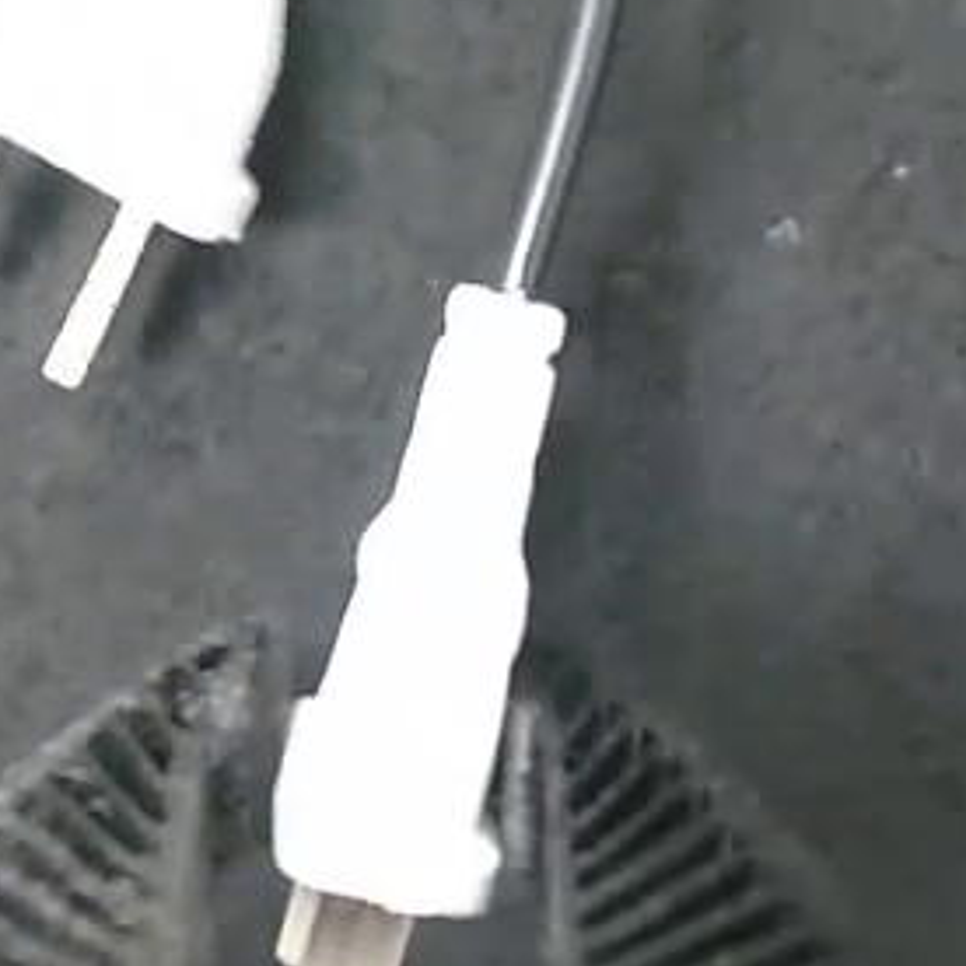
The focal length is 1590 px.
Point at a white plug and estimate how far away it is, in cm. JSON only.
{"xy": [390, 754], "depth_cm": 11.0}
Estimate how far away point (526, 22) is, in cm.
11.2
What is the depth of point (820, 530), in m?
0.120
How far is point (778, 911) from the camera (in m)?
0.096
